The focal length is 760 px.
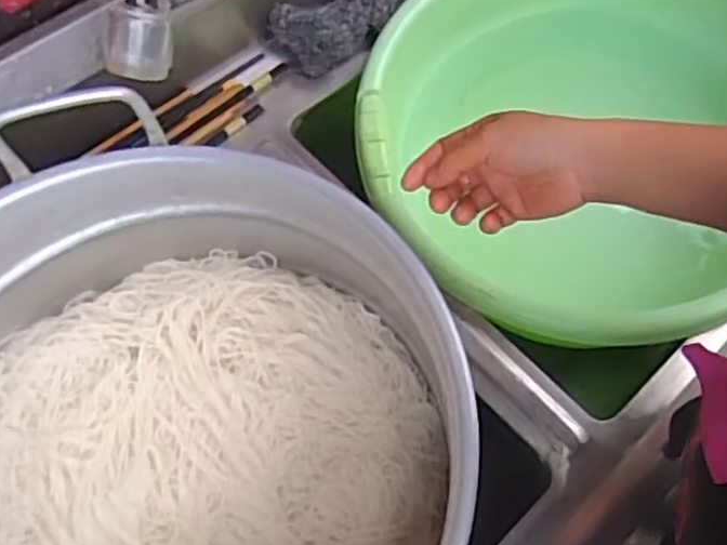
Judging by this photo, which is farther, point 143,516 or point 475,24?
point 475,24

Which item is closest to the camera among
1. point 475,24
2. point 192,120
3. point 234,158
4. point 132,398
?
point 234,158

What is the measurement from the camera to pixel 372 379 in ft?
2.238

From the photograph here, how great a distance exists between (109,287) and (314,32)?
304mm

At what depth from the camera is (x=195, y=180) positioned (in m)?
0.628

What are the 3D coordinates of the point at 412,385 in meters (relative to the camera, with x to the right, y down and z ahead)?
(0.048, 0.103, 0.695)

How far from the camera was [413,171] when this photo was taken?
548 mm

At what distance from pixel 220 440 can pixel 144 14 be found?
329 mm

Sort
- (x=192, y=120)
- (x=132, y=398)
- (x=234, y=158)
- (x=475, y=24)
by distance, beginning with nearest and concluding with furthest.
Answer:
(x=234, y=158)
(x=132, y=398)
(x=192, y=120)
(x=475, y=24)

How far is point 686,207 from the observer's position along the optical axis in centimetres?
46.3

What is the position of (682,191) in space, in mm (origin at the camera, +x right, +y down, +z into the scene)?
(206, -52, 460)

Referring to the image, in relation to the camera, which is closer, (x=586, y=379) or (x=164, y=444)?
(x=164, y=444)

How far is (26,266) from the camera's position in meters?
0.666

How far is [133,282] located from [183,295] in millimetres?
59

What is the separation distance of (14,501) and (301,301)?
26.5 centimetres

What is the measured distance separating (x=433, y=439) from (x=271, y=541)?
0.157 m

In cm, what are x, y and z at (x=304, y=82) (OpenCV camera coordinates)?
(-5.5, -19.3, 78.7)

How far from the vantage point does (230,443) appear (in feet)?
2.127

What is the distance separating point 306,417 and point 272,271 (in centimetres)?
14.3

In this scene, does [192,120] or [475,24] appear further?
[475,24]

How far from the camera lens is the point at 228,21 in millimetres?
802

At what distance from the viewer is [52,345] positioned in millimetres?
683

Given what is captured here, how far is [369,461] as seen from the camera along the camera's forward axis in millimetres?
653
